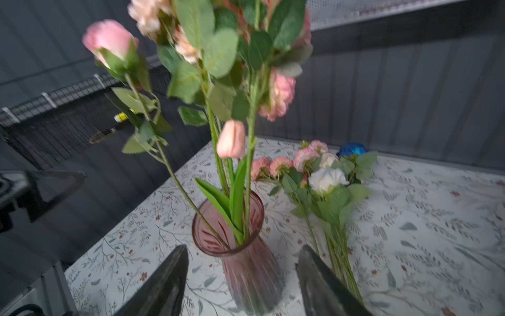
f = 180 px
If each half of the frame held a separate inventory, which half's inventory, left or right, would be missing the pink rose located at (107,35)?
Right
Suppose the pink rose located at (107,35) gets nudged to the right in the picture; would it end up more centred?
Yes
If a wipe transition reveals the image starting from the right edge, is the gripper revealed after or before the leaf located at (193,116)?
Before
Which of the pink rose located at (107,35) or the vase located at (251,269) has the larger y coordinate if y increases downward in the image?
The vase
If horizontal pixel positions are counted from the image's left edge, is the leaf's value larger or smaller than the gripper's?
Smaller
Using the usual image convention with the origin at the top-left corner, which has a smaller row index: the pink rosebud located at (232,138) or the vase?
The pink rosebud
